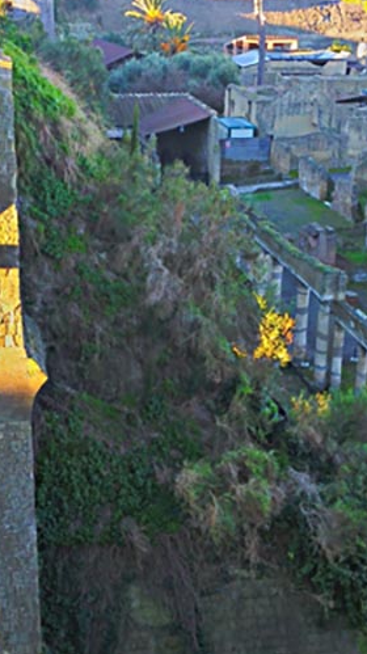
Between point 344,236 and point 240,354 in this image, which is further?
point 344,236

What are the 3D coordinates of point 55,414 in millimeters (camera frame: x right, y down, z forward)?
(-1703, 1172, 12724)

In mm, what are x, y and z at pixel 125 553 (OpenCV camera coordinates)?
(-746, 2907, 12174)

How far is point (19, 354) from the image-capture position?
11.2 meters

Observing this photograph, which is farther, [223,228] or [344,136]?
[344,136]

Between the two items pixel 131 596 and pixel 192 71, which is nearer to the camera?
pixel 131 596

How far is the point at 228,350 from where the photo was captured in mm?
14373

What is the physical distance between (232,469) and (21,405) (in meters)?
2.97

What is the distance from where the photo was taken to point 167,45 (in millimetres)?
54323

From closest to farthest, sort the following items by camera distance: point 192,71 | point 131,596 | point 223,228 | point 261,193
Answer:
point 131,596 < point 223,228 < point 261,193 < point 192,71

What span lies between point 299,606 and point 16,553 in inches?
154

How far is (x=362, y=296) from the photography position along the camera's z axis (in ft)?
92.2

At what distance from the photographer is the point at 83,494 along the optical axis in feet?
40.4

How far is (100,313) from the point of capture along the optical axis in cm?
1392

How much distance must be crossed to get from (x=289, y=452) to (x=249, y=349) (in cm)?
246

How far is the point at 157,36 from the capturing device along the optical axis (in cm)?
5623

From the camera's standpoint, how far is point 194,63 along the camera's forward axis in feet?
163

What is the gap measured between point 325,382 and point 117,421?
10290 mm

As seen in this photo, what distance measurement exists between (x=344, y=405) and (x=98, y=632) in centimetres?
535

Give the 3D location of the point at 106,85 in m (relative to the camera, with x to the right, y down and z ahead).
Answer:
(-2.80, -8.84, 34.99)

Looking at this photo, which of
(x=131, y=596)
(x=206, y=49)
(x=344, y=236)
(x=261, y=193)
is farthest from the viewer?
(x=206, y=49)

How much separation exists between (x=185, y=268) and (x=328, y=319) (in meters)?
7.40

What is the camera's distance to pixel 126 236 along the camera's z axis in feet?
49.6
